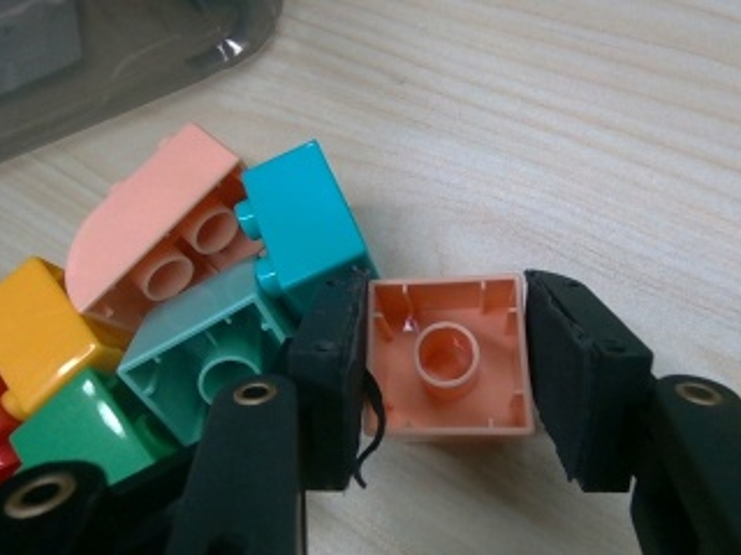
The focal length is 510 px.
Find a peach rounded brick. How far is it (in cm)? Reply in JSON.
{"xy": [163, 220], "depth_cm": 11.1}
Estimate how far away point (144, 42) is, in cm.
17.5
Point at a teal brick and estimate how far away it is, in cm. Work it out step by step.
Position in the image: (304, 225)
Edges: (265, 245), (349, 207)
Span in pixels = sqrt((349 - 265)^2 + (245 - 207)^2) = 92 px
Physical span: about 1.9 cm
Distance from the camera = focal length * physical span / span in pixels = 510 * 1.9 / 92 = 10.5 cm
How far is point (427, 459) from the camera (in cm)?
11.5
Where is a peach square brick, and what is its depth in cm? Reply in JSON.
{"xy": [448, 352], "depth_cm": 9.6}
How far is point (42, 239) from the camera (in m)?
0.15
